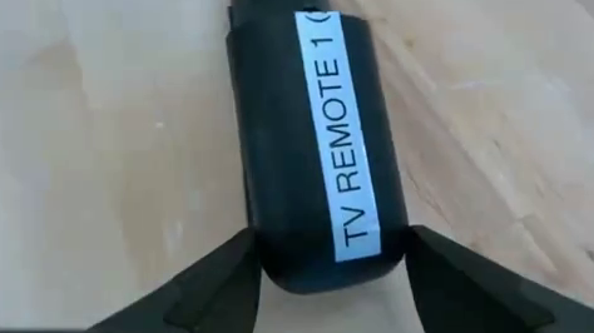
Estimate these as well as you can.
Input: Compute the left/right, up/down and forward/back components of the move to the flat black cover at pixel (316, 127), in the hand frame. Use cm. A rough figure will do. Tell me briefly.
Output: Estimate: 1 cm left, 3 cm up and 0 cm forward.
